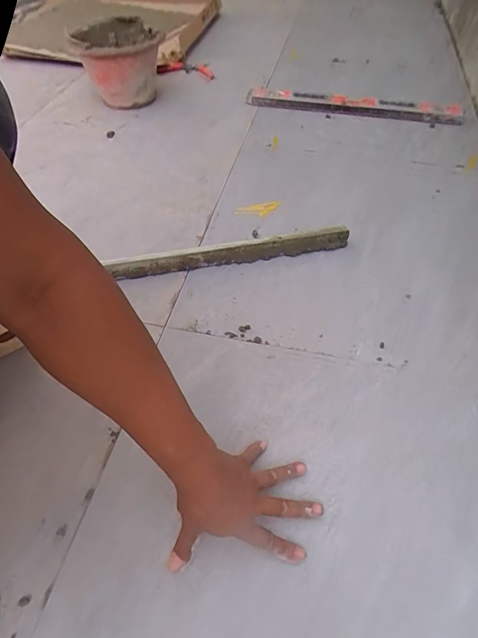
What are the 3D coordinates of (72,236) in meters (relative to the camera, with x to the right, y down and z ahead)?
(-0.125, -0.062, 0.299)

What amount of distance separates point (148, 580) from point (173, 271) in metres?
0.45

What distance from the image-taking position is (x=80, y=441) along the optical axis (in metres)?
0.52

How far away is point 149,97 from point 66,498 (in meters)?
0.97

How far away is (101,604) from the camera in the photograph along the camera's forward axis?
0.41m

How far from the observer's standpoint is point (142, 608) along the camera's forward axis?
405 mm

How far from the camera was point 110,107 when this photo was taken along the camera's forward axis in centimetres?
102.7

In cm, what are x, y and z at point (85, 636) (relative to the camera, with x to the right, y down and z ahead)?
(-15.1, 31.3, 39.3)

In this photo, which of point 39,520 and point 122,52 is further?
point 122,52

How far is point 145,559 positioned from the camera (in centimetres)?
43.1

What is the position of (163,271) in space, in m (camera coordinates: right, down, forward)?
(-0.132, -0.082, 0.694)

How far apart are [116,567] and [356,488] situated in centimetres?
28.7

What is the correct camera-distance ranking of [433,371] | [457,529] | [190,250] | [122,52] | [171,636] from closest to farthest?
1. [171,636]
2. [457,529]
3. [433,371]
4. [190,250]
5. [122,52]

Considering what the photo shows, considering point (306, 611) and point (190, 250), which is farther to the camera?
point (190, 250)

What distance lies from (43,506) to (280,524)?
0.913 feet

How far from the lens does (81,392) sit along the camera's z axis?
12.95 inches

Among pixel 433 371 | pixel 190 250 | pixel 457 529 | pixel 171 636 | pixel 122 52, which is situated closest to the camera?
pixel 171 636

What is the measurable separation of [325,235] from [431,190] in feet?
1.19

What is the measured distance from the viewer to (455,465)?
0.51m

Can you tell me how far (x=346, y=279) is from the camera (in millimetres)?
699

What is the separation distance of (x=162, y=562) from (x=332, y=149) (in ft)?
3.05

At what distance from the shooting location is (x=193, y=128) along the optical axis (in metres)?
1.02

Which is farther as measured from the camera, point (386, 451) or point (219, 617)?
point (386, 451)
